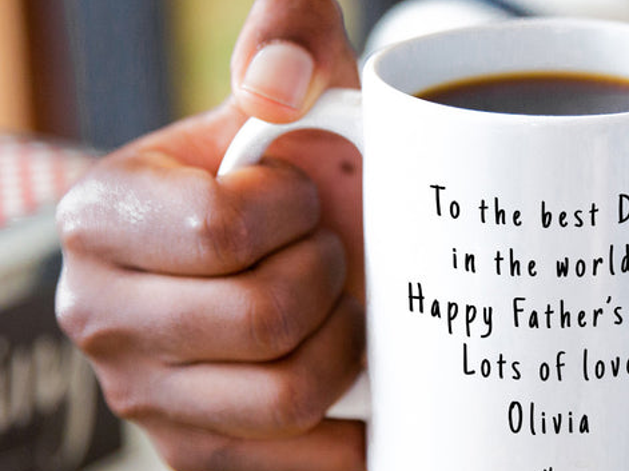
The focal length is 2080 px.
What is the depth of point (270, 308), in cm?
49.4
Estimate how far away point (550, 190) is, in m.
0.436
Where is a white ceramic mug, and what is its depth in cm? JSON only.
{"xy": [541, 283], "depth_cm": 44.1}
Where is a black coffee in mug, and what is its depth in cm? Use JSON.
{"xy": [550, 94], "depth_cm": 48.2}
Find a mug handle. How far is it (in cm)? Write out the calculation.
Location: (254, 148)
Opposite edges: (299, 119), (353, 418)
Size in pixels = √((353 − 299)² + (418 − 119)²) = 304 px
Actual size ≈ 7.1 cm
Depth = focal length × actual size / size in pixels = 2080 × 7.1 / 304 = 48.6 cm
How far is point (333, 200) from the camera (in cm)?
54.9
